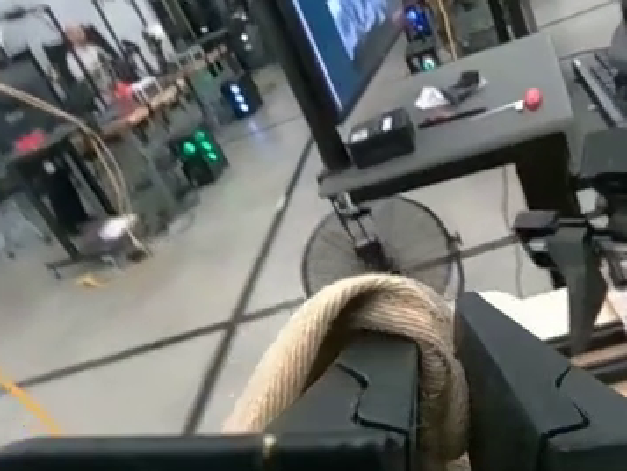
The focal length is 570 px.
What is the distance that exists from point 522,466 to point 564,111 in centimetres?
91.8

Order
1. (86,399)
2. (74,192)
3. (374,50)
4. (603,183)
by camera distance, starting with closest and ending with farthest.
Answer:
(603,183)
(374,50)
(86,399)
(74,192)

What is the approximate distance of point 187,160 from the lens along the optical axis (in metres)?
5.322

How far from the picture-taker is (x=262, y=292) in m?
3.066

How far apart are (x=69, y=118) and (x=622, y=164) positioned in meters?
4.745

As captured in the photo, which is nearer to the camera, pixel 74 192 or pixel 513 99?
pixel 513 99

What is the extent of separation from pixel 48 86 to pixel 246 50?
86.58 inches

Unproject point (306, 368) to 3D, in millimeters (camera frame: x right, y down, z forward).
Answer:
(-1, 20, 86)

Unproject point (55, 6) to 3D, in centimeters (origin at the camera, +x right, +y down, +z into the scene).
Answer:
(-228.3, -205.0, 526.2)

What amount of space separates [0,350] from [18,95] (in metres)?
1.809

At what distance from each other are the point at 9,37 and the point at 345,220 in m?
4.856

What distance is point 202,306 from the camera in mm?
3225

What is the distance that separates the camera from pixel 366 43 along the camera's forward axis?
1.131 metres

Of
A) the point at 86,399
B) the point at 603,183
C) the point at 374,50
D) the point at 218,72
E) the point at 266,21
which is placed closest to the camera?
the point at 603,183

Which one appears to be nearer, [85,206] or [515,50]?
[515,50]

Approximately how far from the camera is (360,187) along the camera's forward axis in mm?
1012

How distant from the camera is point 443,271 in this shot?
2.007 meters

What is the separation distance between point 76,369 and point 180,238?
4.501 ft

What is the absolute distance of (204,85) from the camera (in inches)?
235.27

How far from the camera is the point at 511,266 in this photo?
7.178ft

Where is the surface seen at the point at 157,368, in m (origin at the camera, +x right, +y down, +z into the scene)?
(-0.733, 0.631, 2.841)

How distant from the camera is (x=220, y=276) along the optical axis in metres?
3.451

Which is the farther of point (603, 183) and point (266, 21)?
point (266, 21)
